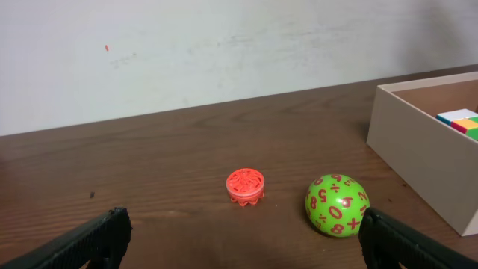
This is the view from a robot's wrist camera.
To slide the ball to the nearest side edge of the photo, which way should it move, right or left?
right

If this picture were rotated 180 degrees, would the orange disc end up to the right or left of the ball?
right

